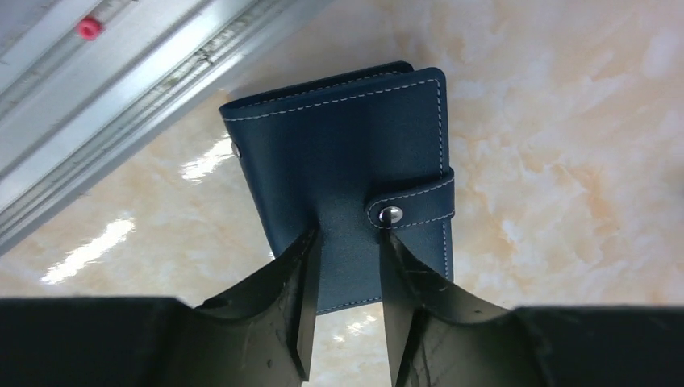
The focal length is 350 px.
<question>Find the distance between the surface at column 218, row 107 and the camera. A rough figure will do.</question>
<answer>13 centimeters.</answer>
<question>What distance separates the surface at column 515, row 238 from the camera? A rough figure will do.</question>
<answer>18 centimeters.</answer>
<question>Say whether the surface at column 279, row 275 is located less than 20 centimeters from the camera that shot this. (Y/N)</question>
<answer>Y.</answer>
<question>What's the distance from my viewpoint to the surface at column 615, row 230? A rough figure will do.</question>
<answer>18 centimeters.</answer>
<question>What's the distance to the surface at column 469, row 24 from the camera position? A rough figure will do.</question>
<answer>13 centimeters.</answer>
